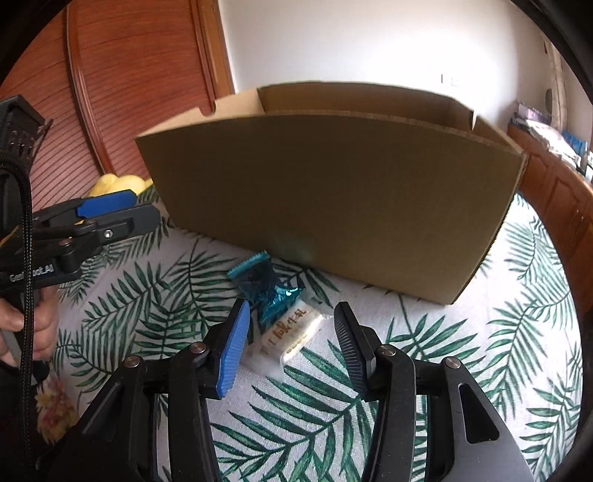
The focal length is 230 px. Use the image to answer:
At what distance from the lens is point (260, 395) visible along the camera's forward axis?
0.118 metres

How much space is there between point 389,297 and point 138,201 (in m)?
0.406

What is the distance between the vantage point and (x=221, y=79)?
1.593 m

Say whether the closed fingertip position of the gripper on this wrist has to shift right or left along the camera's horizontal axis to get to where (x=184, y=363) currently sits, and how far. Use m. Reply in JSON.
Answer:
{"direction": "left", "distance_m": 0.039}

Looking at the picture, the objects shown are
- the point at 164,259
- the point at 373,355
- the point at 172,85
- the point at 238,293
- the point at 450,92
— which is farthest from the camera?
the point at 450,92

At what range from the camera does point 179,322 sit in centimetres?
16.1

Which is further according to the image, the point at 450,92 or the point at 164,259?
the point at 450,92

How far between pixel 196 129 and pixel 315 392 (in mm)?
184

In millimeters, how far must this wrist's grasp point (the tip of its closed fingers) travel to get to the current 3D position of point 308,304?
37

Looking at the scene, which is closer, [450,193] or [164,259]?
[450,193]

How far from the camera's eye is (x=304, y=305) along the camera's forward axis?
14.8 centimetres

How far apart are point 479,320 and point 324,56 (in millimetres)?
2023

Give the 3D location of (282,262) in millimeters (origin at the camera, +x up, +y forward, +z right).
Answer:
(-14, 195, -7)

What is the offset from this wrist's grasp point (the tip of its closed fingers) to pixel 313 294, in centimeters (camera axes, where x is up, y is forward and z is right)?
(0.0, 4.0, 1.6)

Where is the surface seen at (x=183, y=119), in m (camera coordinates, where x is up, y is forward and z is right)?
(0.149, 0.219, -0.126)

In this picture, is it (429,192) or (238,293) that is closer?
(429,192)

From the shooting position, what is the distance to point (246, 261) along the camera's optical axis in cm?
18.6

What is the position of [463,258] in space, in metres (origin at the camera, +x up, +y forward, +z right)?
(-0.007, 0.107, 0.103)

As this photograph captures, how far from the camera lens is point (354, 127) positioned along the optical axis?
0.296ft

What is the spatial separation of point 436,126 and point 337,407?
0.153 metres

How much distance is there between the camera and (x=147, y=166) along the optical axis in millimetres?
195

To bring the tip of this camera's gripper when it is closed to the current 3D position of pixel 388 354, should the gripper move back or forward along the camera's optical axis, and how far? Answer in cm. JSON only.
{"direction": "back", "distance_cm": 5.6}

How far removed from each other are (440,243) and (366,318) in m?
0.073

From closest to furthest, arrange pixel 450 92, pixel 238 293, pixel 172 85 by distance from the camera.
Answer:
pixel 238 293, pixel 172 85, pixel 450 92

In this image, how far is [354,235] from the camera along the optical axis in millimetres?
138

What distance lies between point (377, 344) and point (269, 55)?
2.221 meters

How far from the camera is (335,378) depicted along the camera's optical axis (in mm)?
121
